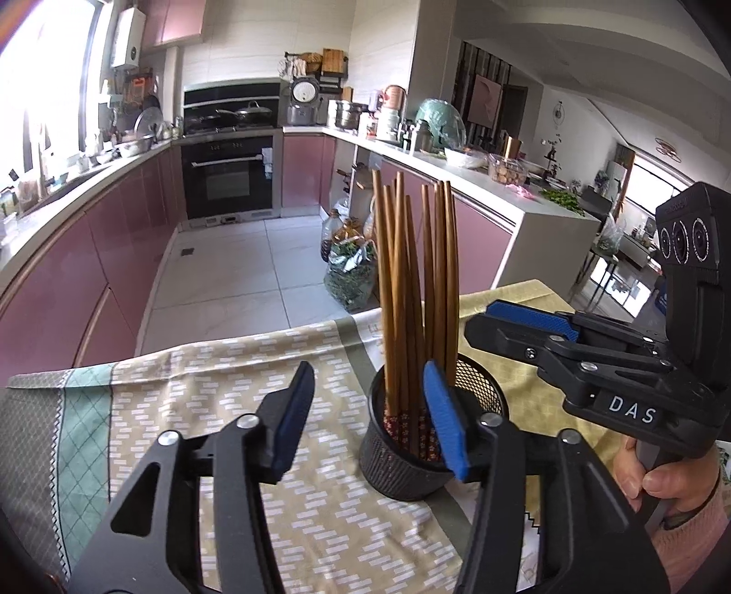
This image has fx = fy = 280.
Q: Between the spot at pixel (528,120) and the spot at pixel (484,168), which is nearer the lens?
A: It looks like the spot at pixel (484,168) is nearer.
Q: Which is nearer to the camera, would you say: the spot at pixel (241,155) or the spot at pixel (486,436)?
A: The spot at pixel (486,436) is nearer the lens.
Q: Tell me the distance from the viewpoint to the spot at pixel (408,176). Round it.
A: 3ft from the camera.
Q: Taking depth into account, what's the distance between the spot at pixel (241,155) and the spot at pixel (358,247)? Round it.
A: Around 4ft.
